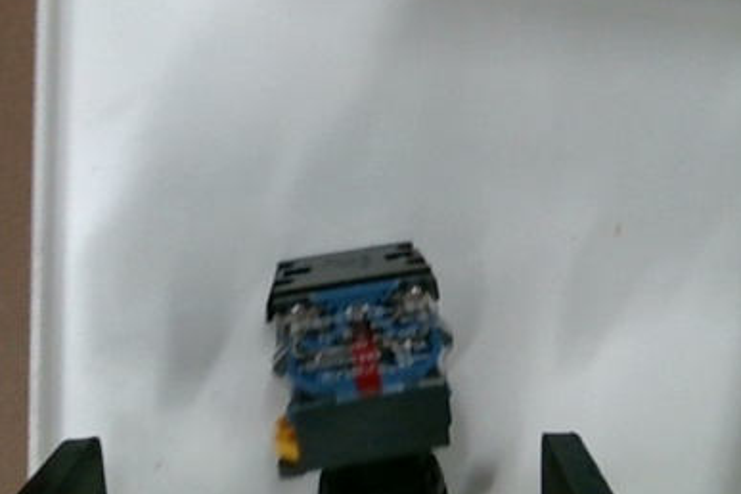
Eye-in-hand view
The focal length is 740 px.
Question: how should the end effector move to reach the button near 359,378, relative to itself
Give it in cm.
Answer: right 0.8 centimetres, then up 2.1 centimetres, then back 1.1 centimetres

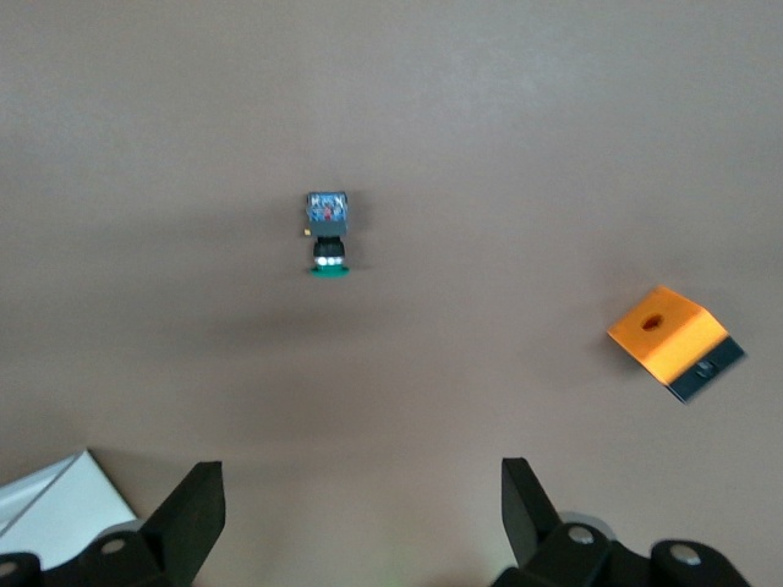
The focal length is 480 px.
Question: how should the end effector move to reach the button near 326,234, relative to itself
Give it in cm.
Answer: left 4.8 centimetres, then up 8.4 centimetres, then forward 27.5 centimetres

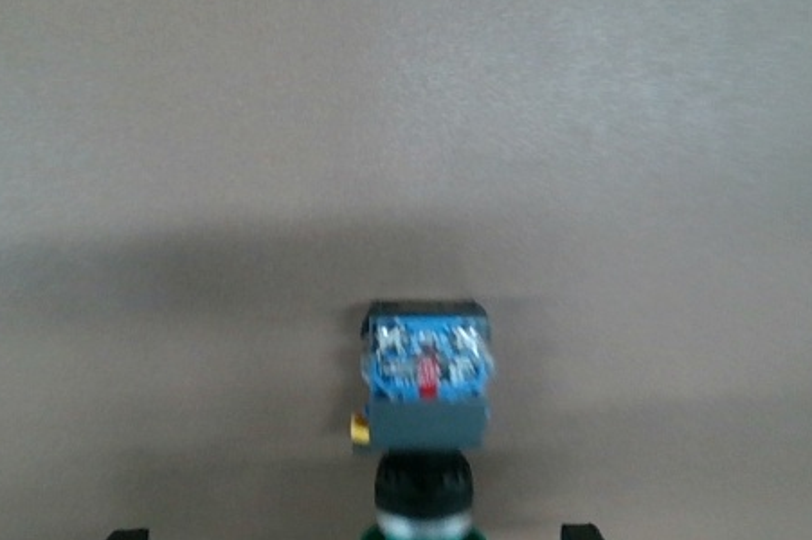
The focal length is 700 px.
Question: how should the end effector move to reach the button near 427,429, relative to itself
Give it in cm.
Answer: right 1.8 centimetres, then up 1.9 centimetres, then forward 2.5 centimetres

